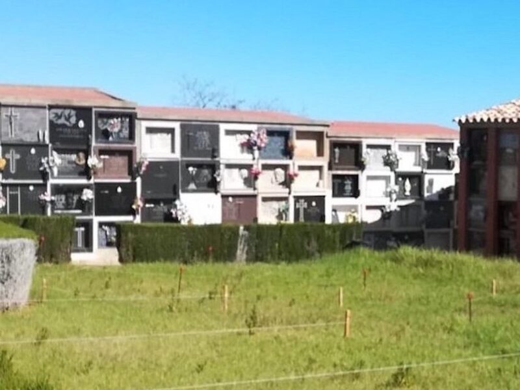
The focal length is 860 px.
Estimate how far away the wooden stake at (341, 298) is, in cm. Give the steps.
Edges: (340, 286), (340, 307)
Physical size: about 30.9 cm
Size in pixels = 307 - 286 = 21 px
Distance from the camera = focal length * physical size / size in pixels = 860 * 30.9 / 21 = 1265.4 cm
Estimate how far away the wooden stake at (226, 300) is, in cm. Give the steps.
Edges: (226, 284), (225, 312)
Physical size: about 39.7 cm
Size in pixels = sqrt((226 - 225)^2 + (312 - 284)^2) = 28 px
Distance from the camera = focal length * physical size / size in pixels = 860 * 39.7 / 28 = 1219.4 cm
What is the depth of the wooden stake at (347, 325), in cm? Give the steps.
Edges: (347, 309), (346, 337)
Physical size: about 33.1 cm
Size in pixels = sqrt((347 - 346)^2 + (337 - 309)^2) = 28 px
Distance from the camera = focal length * physical size / size in pixels = 860 * 33.1 / 28 = 1016.6 cm
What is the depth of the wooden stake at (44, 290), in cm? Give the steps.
Edges: (45, 277), (43, 302)
Physical size: about 38.8 cm
Size in pixels = sqrt((45 - 43)^2 + (302 - 277)^2) = 25 px
Distance from the camera = focal length * physical size / size in pixels = 860 * 38.8 / 25 = 1334.7 cm
